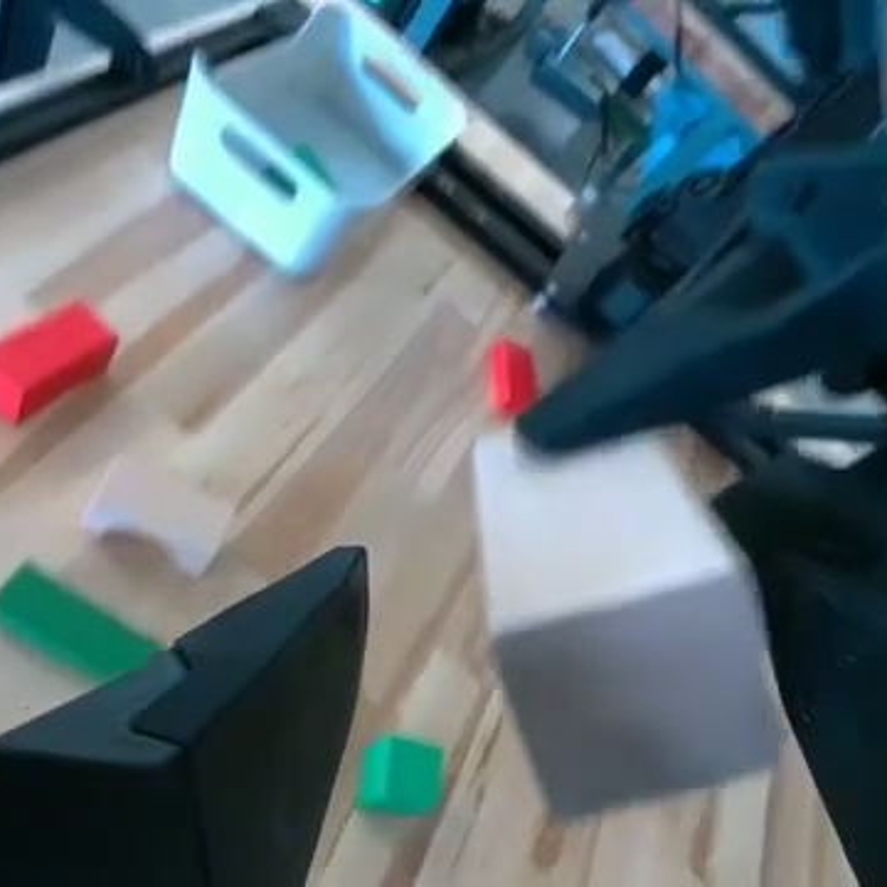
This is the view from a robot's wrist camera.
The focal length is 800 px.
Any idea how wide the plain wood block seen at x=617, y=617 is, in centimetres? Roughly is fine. About 3 centimetres across.
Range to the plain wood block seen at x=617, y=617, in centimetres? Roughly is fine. 9 centimetres from the camera.
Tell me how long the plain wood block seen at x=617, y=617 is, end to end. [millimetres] It's about 48 millimetres long.
